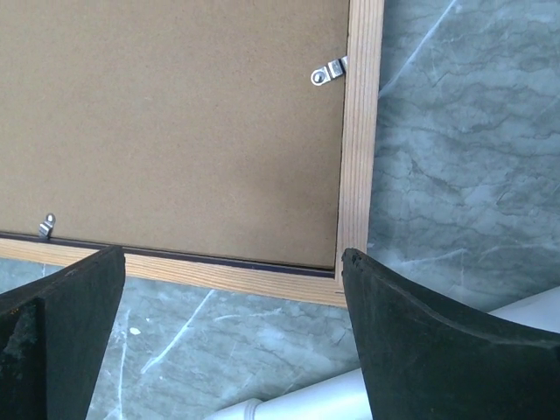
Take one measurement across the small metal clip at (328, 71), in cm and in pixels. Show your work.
Physical size ≈ 1.8 cm
Endpoints: (310, 80), (346, 64)
Apparent size = sqrt((346 - 310)^2 + (80 - 64)^2) = 39 px
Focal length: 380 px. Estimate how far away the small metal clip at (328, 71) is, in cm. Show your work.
Depth = focal length * physical size / apparent size = 380 * 1.8 / 39 = 17.5 cm
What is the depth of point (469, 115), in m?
0.181
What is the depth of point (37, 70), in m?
0.242
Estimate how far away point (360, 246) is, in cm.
19.0
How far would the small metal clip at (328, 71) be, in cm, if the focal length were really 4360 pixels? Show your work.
Depth = focal length * physical size / apparent size = 4360 * 1.8 / 39 = 201.2 cm
